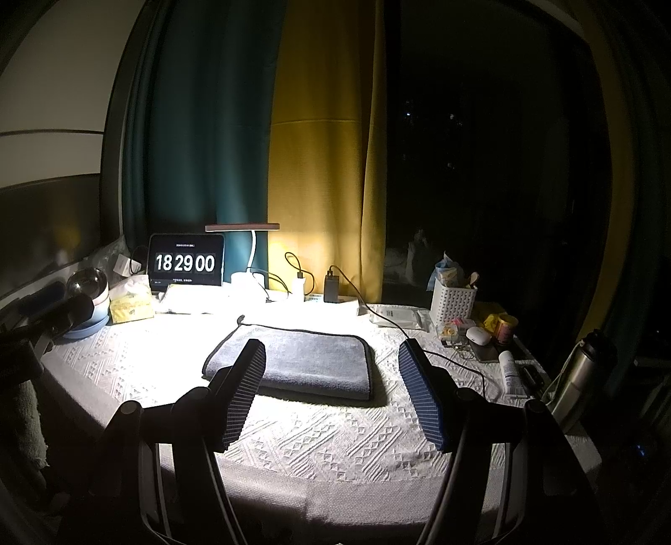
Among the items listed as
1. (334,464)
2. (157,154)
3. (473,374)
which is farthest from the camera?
(157,154)

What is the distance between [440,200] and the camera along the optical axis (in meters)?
0.660

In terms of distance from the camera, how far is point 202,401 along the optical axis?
6.7cm

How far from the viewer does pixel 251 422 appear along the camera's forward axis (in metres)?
0.324

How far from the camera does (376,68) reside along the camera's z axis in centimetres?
46.1

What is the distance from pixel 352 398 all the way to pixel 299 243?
0.443 metres

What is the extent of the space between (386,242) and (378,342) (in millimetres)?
282

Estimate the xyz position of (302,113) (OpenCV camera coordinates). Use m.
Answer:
(-0.076, -0.401, 0.554)

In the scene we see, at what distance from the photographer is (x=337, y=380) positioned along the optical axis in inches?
15.89

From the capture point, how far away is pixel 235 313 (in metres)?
0.625

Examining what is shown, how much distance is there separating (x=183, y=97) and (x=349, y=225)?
668mm

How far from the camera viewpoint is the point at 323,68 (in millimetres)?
494

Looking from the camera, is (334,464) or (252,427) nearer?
(334,464)

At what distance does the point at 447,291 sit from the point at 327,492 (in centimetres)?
51.8

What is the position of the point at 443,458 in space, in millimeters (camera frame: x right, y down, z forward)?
(153, 256, 266)

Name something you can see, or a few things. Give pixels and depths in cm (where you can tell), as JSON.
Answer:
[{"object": "white perforated basket", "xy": [454, 303], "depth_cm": 60.3}, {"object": "steel flask", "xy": [581, 373]}]

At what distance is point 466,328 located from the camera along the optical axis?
57.2cm

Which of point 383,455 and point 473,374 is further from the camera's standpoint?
point 473,374
